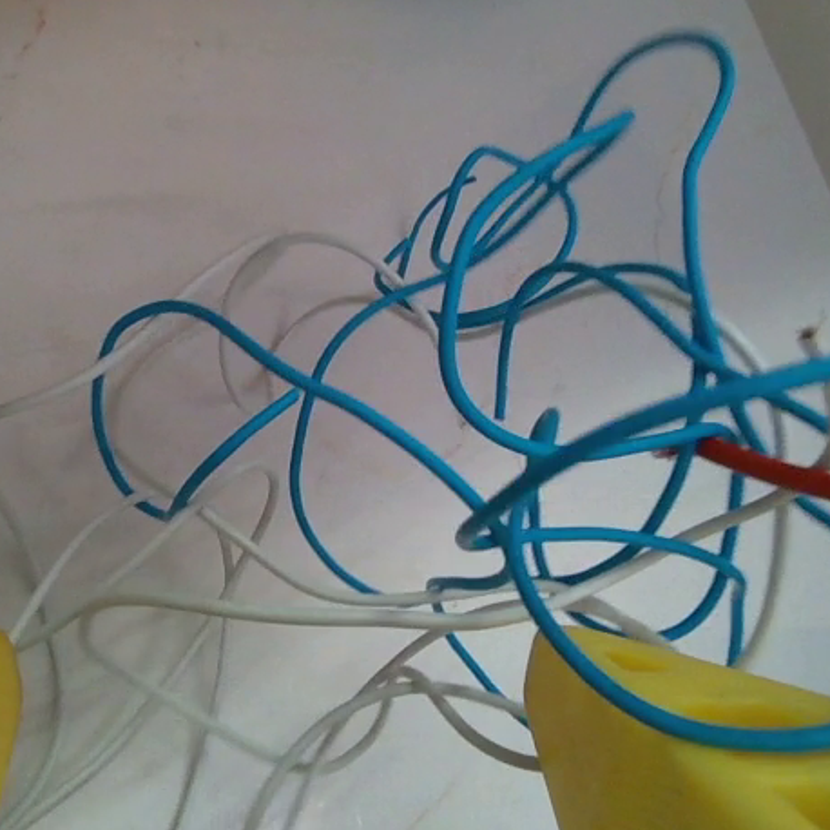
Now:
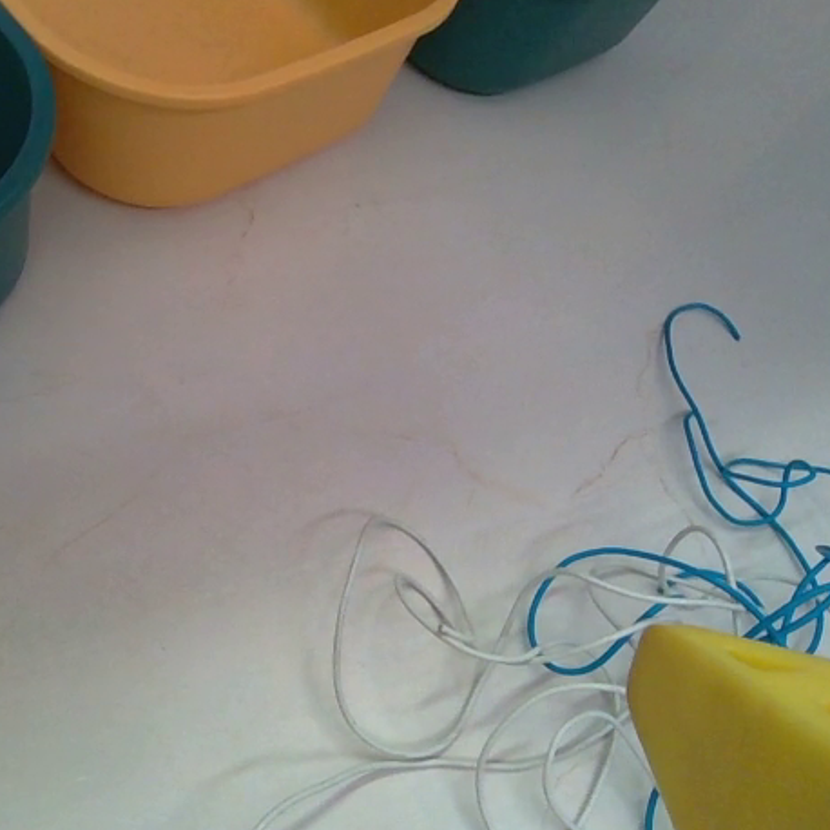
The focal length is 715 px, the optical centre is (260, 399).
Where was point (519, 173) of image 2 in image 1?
[390, 52]
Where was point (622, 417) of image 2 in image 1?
[482, 376]
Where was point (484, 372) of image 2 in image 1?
[344, 306]
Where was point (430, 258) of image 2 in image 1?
[286, 140]
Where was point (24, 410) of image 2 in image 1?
out of view
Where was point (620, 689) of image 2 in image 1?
[471, 711]
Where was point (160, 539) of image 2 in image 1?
out of view
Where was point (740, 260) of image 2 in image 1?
[586, 207]
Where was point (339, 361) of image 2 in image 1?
[162, 270]
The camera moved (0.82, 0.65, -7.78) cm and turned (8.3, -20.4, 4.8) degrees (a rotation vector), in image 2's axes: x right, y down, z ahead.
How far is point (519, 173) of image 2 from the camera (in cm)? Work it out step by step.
In image 1: (390, 52)
Lens distortion: small
With the camera's turn undone = (390, 52) rotated by (-8.3, 20.4, -4.8) degrees = (637, 117)
Disparity in x = 637 - 519 = 118 px
Pixels from centre = 637 - 260 = 377 px
Depth = (focal length × move right - pixels from centre × move ahead) / disparity = (715 × 0.82 - 377 × (-7.78)) / 118 = (586.3 - (-2933.06)) / 118 = 3519.36 / 118 = 29.8 cm
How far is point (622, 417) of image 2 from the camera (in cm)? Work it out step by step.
In image 1: (482, 376)
Lens distortion: small
With the camera's turn undone = (482, 376) rotated by (-8.3, 20.4, -4.8) degrees = (815, 452)
Disparity in x = 815 - 622 = 193 px
Pixels from centre = 815 - 260 = 555 px
Depth = (focal length × move right - pixels from centre × move ahead) / disparity = (715 × 0.82 - 555 × (-7.78)) / 193 = (586.3 - (-4317.9)) / 193 = 4904.2 / 193 = 25.4 cm
